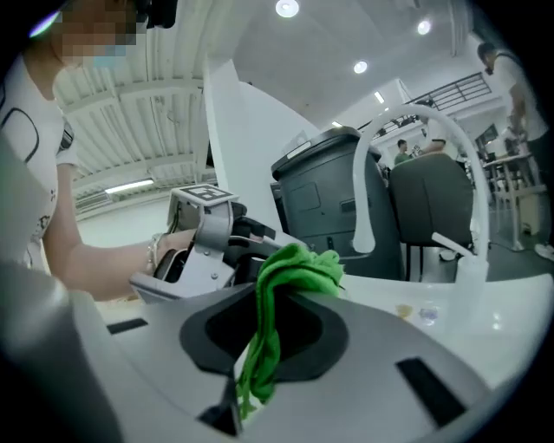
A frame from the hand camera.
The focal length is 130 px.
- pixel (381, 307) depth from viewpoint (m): 0.221
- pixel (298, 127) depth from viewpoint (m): 2.315
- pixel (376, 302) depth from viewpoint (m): 0.237
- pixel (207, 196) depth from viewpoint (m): 0.135
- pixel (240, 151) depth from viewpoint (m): 0.651
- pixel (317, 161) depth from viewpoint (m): 0.553
